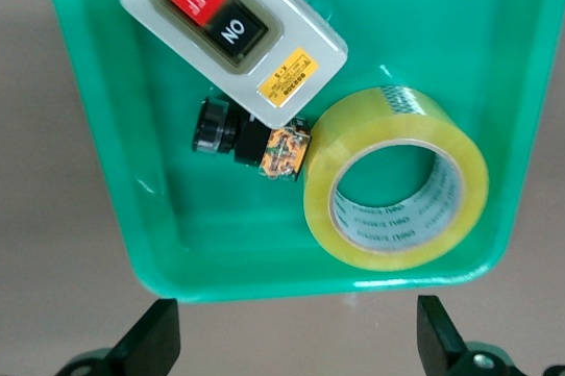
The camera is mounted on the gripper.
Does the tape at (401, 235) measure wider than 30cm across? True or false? False
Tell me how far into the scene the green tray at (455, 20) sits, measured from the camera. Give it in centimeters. 24.0cm
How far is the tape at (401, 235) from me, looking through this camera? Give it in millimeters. 270mm
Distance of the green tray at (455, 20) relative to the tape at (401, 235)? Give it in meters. 0.141m
